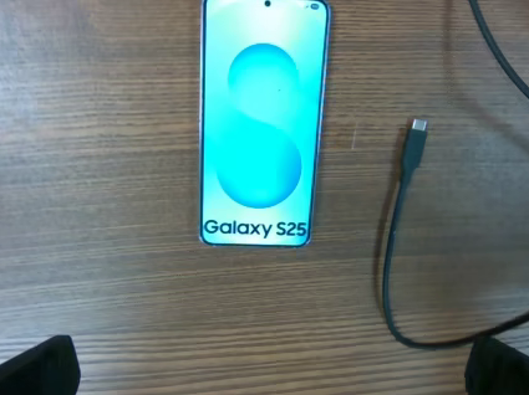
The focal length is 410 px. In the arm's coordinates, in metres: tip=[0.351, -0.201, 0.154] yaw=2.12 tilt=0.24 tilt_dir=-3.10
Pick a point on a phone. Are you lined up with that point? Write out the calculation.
Phone: pixel (264, 29)
Spot straight below the gripper: (245, 206)
Gap right in the picture ≈ 0.010 m
Gap up in the picture ≈ 0.101 m
Picture right, in the arm's axes = (cos(yaw), sin(yaw)) = (cos(2.12), sin(2.12)) = (-0.522, 0.853)
Picture up, in the arm's axes = (-sin(yaw), cos(yaw)) = (-0.853, -0.522)
Move = gap right × picture right + gap up × picture up = 0.010 × (-0.522, 0.853) + 0.101 × (-0.853, -0.522) = (-0.091, -0.044) m
Goal = tip + move = (0.351, -0.201) + (-0.091, -0.044) = (0.260, -0.245) m
Length of the move = √((-0.091)² + (-0.044)²) = 0.101 m
Lined up (within 0.02 m)? 0.101 ≥ 0.02, so no
